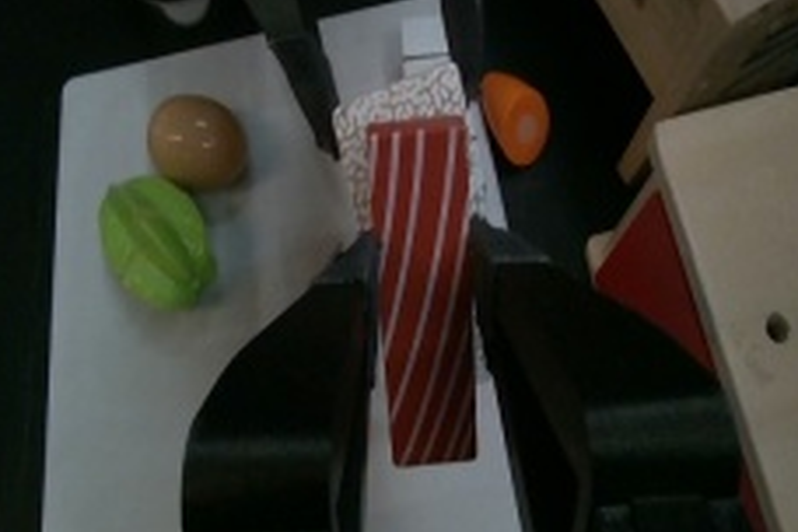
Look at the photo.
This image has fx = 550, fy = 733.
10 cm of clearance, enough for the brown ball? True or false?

true

